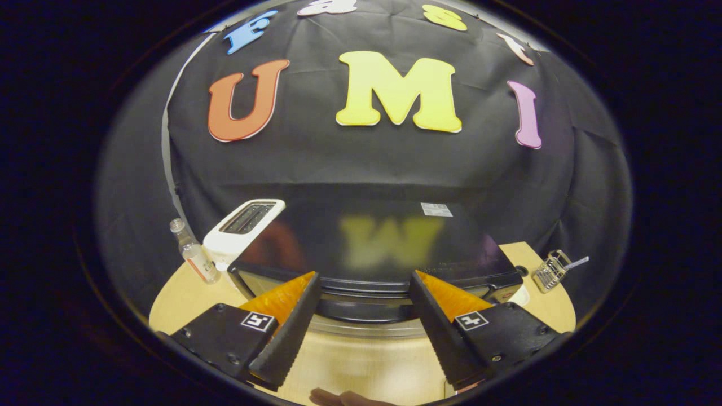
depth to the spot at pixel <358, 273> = 157 millimeters.
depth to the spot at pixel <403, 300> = 136 millimeters.
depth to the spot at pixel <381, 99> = 411 millimeters.
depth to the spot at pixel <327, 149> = 463 millimeters.
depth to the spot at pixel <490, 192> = 503 millimeters.
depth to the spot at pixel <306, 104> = 406 millimeters.
